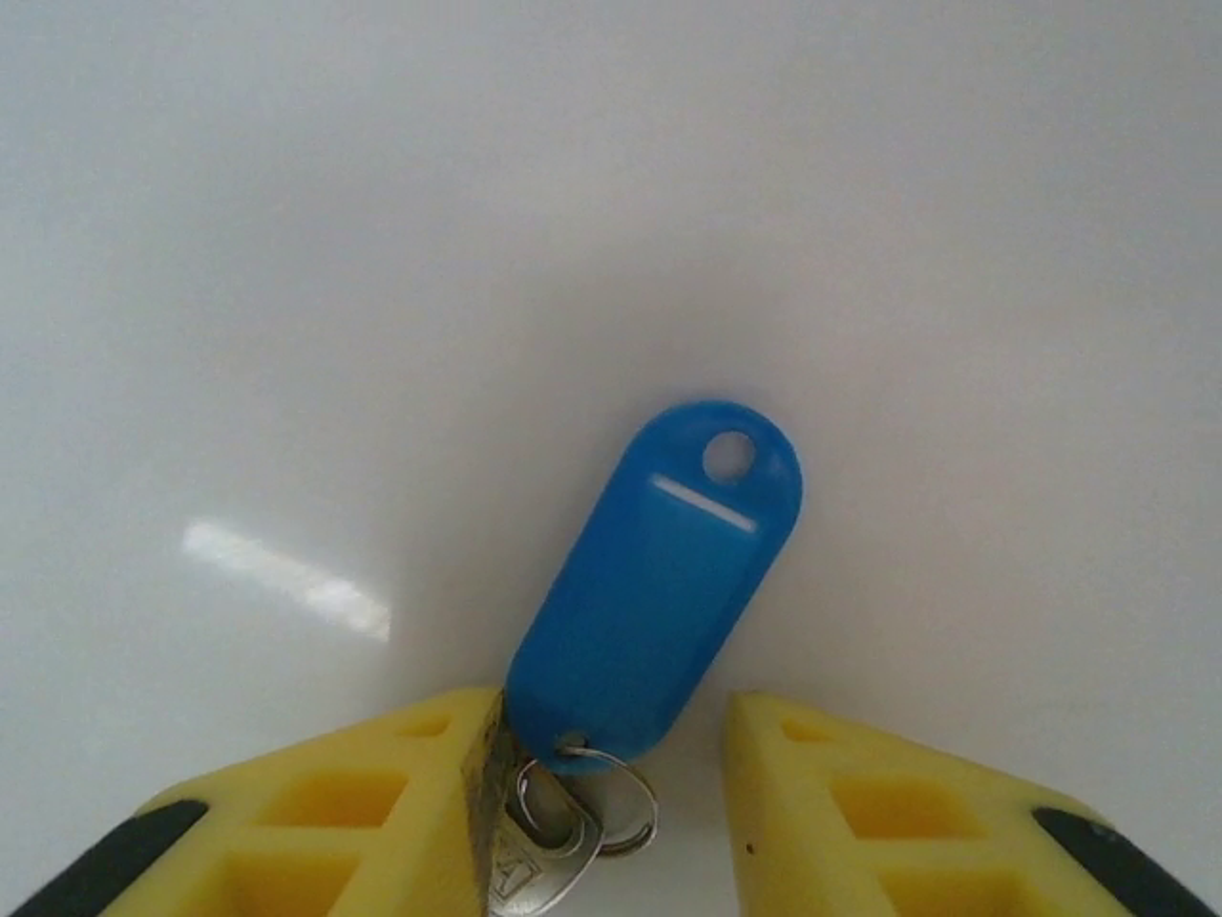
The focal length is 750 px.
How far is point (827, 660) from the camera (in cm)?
9.1
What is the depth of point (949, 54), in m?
0.081
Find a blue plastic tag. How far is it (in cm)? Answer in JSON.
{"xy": [673, 554], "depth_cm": 8.2}
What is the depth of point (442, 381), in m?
0.089
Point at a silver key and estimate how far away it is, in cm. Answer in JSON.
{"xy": [531, 874], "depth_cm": 9.2}
